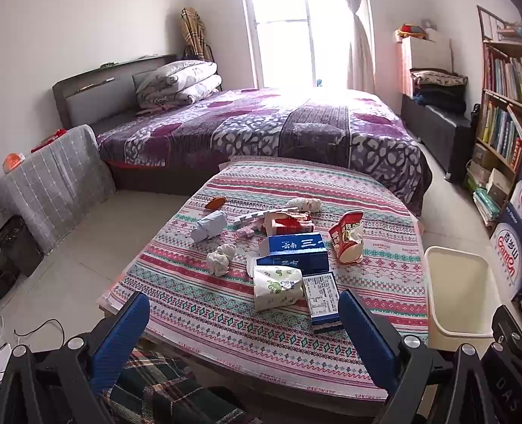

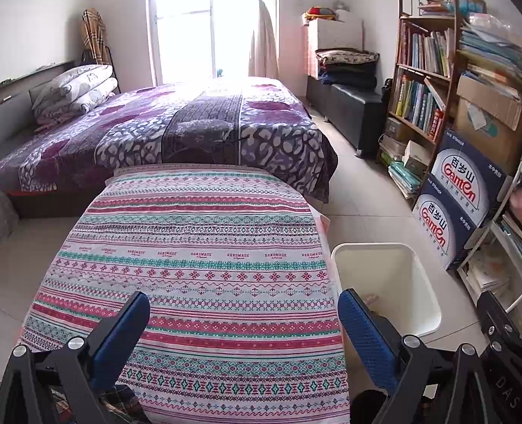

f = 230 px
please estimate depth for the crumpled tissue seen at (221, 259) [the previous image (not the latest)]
419 mm
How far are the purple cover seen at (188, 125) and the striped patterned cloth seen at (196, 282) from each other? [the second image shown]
572 mm
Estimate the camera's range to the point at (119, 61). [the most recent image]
2008 mm
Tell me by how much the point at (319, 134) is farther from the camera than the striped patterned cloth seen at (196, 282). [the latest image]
380 mm
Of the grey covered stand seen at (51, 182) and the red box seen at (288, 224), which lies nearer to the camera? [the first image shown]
the red box
